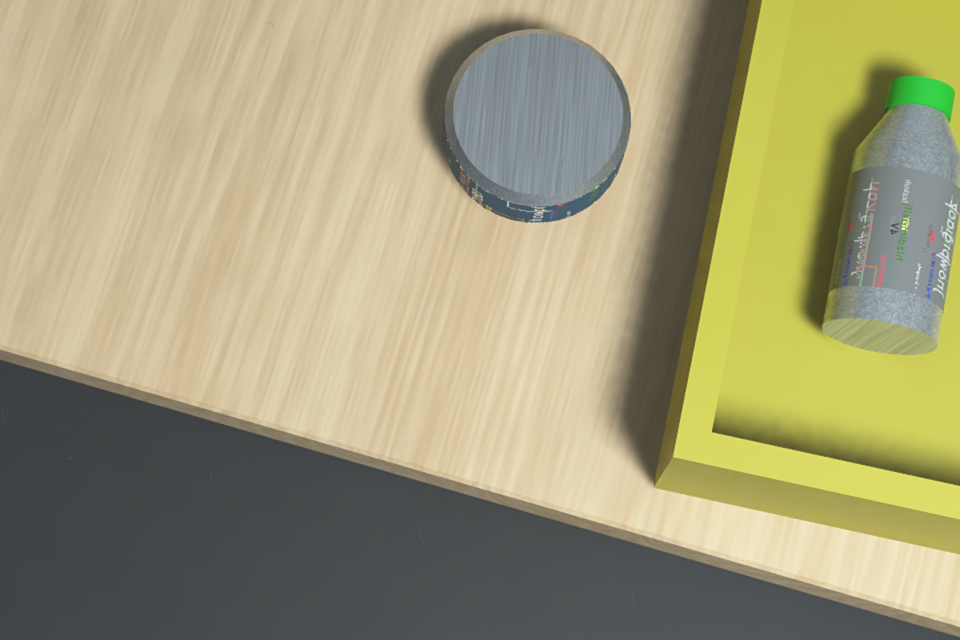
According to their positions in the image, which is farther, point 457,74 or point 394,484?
point 394,484

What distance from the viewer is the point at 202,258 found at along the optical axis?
3.176ft

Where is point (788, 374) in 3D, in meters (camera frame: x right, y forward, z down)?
(0.140, 0.960, 0.025)

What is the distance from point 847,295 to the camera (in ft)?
3.038

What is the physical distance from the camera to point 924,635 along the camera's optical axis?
165.2cm

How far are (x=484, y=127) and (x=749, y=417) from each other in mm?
177

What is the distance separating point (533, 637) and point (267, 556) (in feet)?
0.713

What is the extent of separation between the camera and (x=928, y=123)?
945 millimetres

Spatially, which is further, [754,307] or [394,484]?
[394,484]

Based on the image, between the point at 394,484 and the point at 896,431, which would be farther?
the point at 394,484

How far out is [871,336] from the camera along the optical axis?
94.1 cm

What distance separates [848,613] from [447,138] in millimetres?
825

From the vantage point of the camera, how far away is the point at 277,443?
1674mm

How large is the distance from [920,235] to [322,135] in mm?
277

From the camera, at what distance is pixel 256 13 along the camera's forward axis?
0.999 meters

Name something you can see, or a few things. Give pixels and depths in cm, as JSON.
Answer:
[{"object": "can", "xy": [536, 125], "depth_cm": 95.2}]

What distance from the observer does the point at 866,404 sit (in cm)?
95.7

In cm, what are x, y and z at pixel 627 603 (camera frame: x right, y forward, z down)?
(11.5, 165.1, 22.2)
